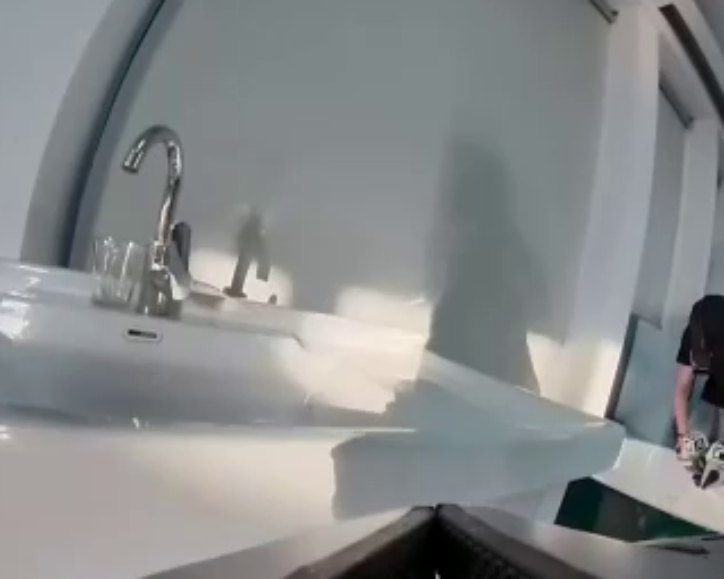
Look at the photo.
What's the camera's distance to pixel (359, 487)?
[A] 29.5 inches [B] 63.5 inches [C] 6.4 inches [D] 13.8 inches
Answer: C
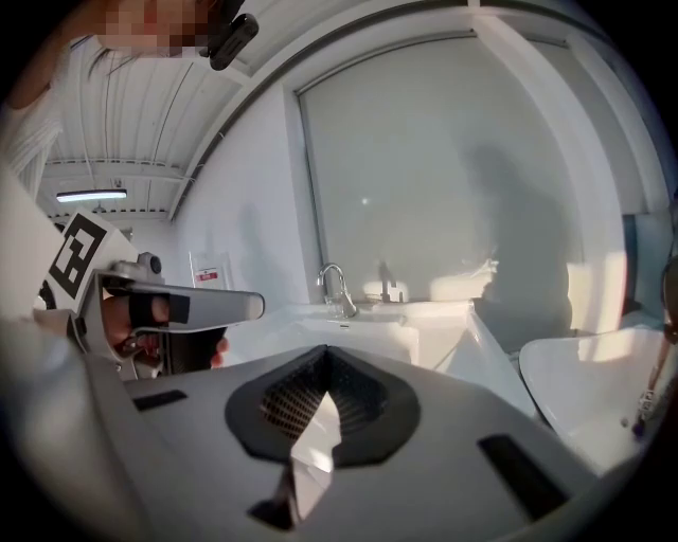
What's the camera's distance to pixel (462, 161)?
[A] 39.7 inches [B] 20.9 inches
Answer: B
